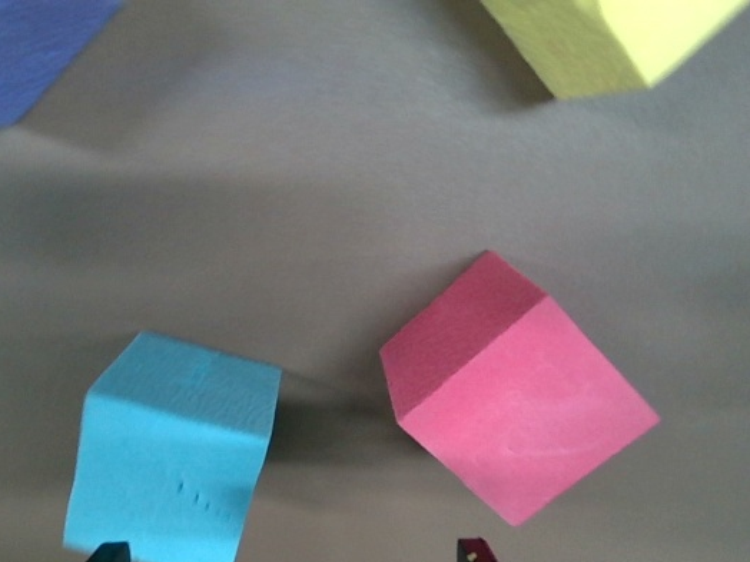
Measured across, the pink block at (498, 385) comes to 0.079 meters.
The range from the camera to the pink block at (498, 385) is 0.166 meters.
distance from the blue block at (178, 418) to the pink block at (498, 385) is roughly 0.100 meters
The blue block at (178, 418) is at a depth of 0.175 meters.
